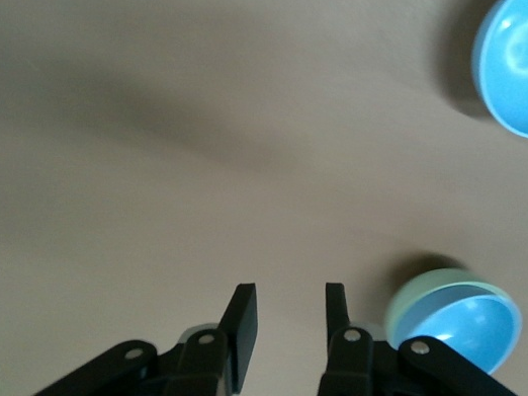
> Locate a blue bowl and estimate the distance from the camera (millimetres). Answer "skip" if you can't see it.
(466,330), 416 millimeters
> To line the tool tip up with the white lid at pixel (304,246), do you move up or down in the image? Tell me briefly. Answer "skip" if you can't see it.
skip
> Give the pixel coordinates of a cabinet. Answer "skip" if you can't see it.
skip
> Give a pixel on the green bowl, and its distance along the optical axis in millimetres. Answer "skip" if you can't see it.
(412,301), 380 millimeters
